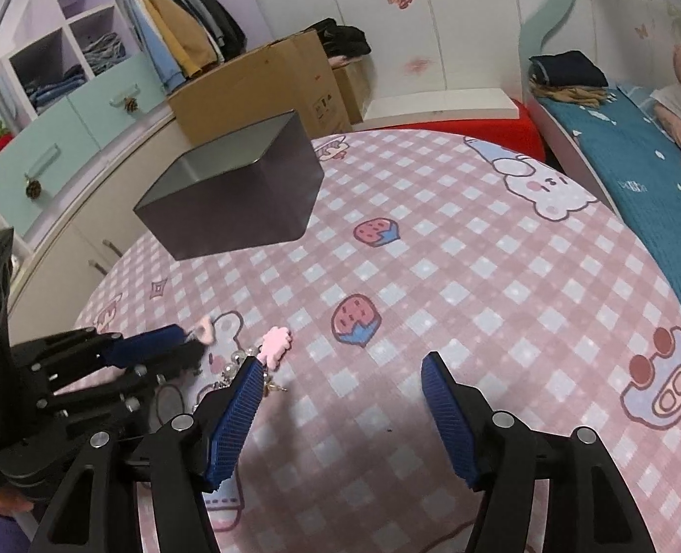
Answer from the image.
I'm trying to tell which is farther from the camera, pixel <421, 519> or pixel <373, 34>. pixel <373, 34>
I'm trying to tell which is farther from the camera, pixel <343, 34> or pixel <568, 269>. pixel <343, 34>
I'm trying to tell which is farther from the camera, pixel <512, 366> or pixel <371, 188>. pixel <371, 188>
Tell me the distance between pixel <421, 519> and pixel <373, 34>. approximately 1.552 metres
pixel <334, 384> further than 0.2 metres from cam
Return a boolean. false
